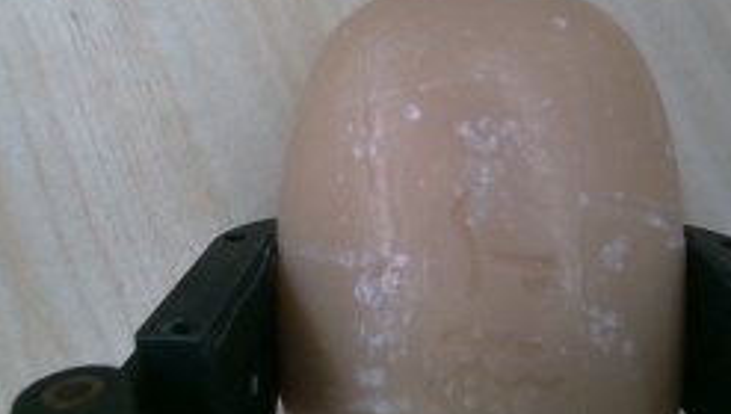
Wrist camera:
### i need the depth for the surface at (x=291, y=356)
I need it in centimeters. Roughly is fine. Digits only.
8

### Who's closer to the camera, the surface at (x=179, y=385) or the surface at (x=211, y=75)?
surface at (x=179, y=385)

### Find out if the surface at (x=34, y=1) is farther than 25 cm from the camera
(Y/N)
N

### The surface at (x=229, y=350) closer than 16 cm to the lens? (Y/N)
Y

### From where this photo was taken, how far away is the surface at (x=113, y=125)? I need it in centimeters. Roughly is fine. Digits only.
12

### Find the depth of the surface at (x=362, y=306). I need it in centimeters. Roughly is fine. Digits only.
7

